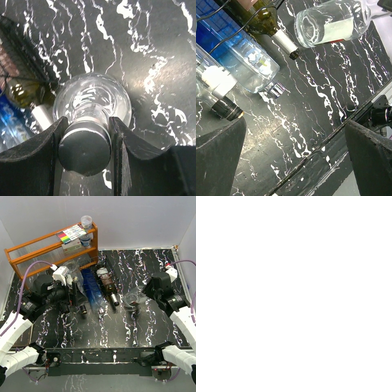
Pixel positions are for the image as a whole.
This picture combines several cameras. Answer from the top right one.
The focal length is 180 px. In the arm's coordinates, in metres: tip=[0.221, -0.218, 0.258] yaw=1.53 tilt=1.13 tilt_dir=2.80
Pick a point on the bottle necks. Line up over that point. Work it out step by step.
Bottle necks: pixel (224, 108)
Going straight down, the gripper lands at: (229, 125)
Offset right in the picture ≈ -0.024 m
Offset up in the picture ≈ 0.027 m
Picture right, in the arm's axes = (cos(yaw), sin(yaw)) = (cos(1.53), sin(1.53)) = (0.041, 0.999)
Picture up, in the arm's axes = (-sin(yaw), cos(yaw)) = (-0.999, 0.041)
Move = offset right × picture right + offset up × picture up = -0.024 × (0.041, 0.999) + 0.027 × (-0.999, 0.041) = (-0.028, -0.023) m
New position = tip + move = (0.221, -0.218) + (-0.028, -0.023) = (0.193, -0.241) m
Length of the move = √((-0.028)² + (-0.023)²) = 0.036 m
Lined up before moving (within 0.02 m)? 0.036 ≥ 0.02, so no
